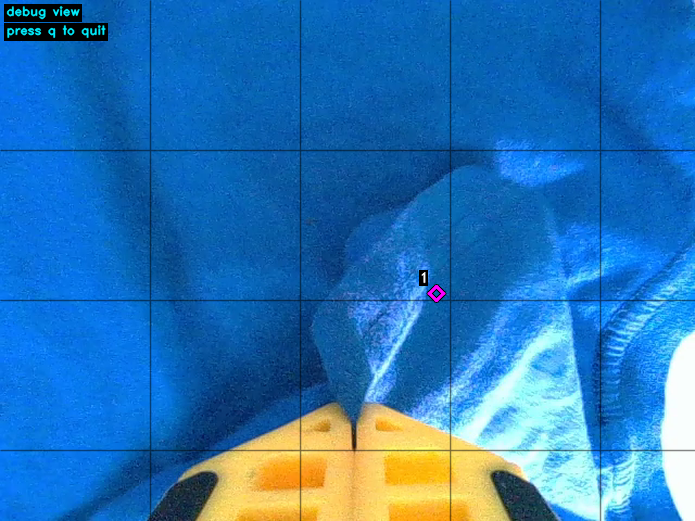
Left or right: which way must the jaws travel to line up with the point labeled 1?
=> Right
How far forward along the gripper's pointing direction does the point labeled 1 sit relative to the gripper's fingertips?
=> 40 millimetres
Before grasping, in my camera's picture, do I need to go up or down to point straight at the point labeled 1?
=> Up
